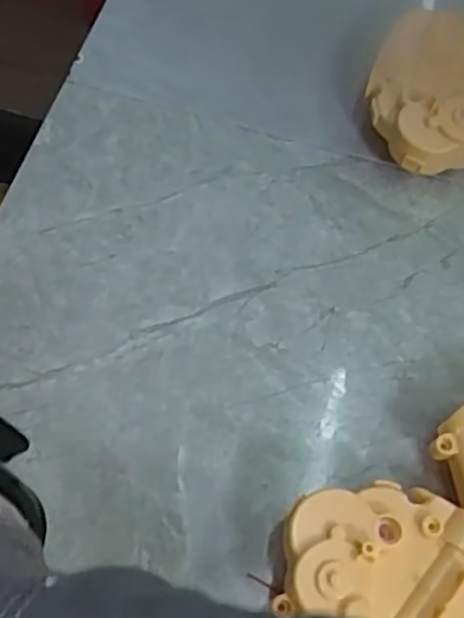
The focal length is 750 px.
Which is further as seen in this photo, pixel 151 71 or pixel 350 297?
pixel 151 71

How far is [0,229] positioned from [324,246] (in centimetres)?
15.7

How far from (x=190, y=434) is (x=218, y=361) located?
0.04 meters

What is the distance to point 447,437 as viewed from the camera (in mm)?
300

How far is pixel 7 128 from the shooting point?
1064 mm

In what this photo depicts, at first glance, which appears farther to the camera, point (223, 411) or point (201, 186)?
point (201, 186)

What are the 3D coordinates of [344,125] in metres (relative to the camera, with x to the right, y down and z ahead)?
(0.061, -0.100, 0.405)

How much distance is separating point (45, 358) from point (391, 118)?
0.20 metres

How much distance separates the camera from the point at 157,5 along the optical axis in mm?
443

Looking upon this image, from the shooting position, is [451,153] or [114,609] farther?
[451,153]

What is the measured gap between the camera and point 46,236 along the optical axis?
359mm

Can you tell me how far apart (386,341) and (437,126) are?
0.11m

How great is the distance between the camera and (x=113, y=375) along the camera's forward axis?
1.090 ft

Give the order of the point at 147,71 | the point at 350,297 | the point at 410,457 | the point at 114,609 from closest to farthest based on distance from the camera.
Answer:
the point at 114,609 < the point at 410,457 < the point at 350,297 < the point at 147,71

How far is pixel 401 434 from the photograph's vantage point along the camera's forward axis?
32.7 cm

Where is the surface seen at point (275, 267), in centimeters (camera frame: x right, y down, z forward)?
(2.1, -2.0, 36.1)

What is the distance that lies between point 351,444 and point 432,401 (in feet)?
0.14

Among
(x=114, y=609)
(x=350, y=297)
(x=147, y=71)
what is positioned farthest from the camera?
(x=147, y=71)

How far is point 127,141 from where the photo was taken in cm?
39.2

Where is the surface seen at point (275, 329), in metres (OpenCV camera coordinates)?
(0.020, 0.009, 0.347)

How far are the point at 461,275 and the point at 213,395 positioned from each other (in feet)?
0.46

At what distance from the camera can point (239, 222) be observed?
37.3cm

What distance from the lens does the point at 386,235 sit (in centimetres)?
37.6
